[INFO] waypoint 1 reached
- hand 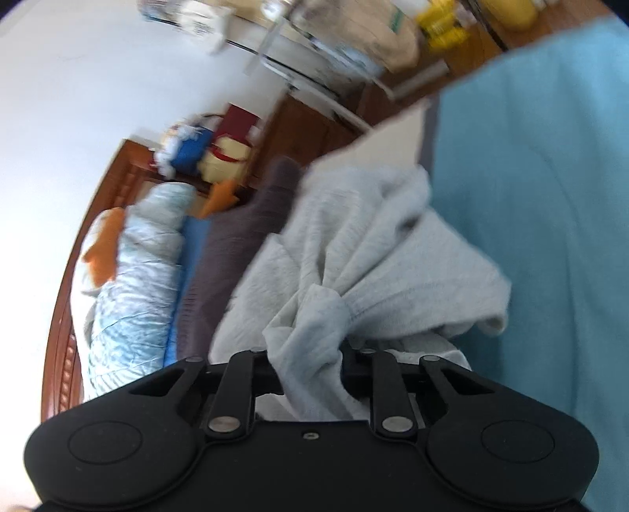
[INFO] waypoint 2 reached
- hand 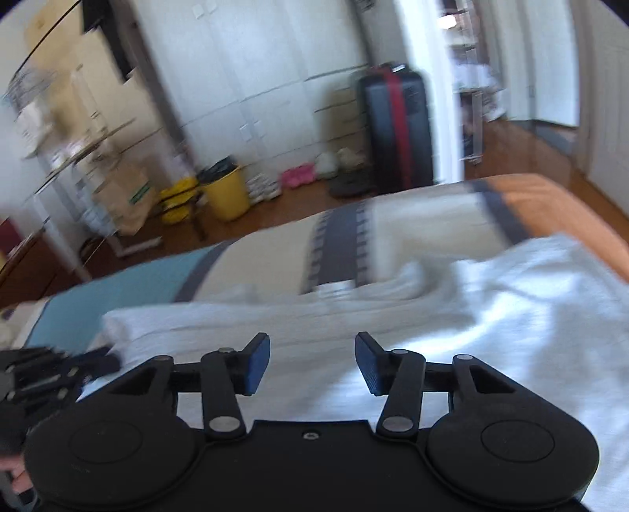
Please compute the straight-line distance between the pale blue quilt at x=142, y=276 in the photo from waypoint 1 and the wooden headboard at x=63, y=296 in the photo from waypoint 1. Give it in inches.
I get 29.5 in.
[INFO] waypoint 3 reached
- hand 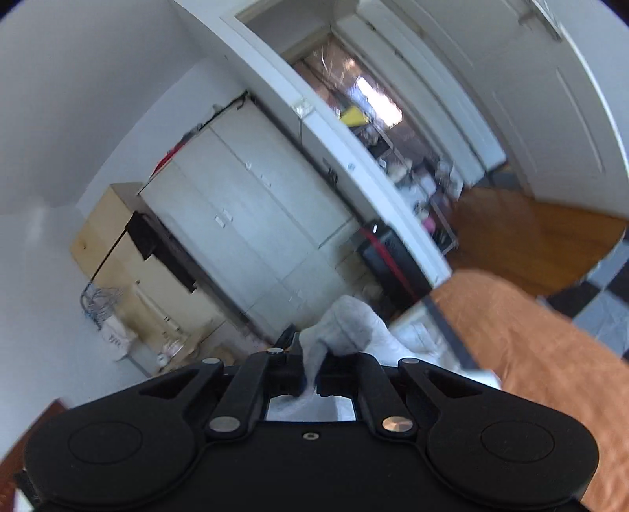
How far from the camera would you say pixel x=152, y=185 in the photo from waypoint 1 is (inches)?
It's 39.9 in away.
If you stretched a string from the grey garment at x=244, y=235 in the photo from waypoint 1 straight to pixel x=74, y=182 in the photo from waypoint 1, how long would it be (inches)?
Straight line: 44.5 in.
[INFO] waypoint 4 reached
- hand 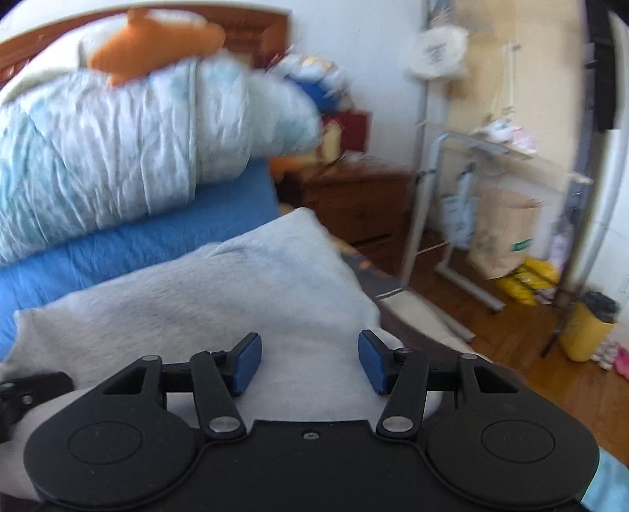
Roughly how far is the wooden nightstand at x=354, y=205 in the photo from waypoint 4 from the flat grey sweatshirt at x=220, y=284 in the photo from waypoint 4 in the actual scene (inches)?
Estimated: 29.8 in.
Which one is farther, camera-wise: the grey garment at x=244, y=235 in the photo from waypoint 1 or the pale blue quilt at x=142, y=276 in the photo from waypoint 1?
The pale blue quilt, by depth.
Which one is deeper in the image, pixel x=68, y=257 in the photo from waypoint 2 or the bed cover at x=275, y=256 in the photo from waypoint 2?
My answer is pixel x=68, y=257 in the photo from waypoint 2.
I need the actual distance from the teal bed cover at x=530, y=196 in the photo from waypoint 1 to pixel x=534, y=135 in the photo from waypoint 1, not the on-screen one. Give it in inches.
It's about 2.0 in.
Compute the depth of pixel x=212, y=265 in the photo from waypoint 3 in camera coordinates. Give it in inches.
78.8 in.
